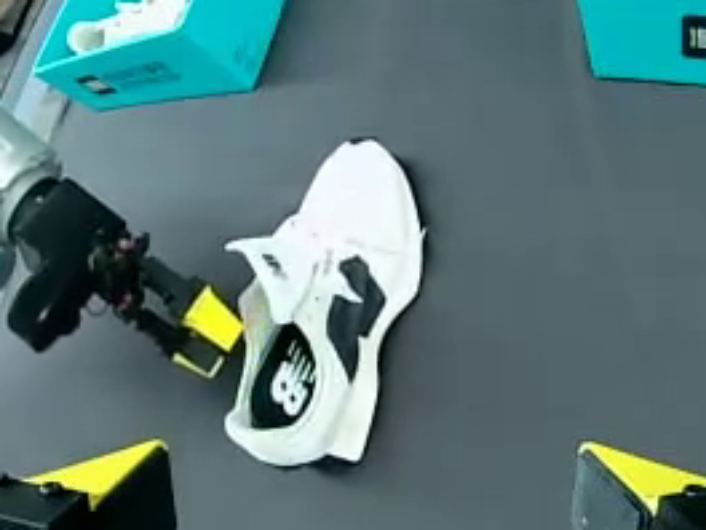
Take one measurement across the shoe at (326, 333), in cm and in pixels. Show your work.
Real span ≈ 26.8 cm
Endpoints: (326, 159), (326, 461)
Span in pixels = 461 − 159 = 302 px
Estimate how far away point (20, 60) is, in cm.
115.1
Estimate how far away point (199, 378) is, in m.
0.571
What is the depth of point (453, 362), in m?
0.455
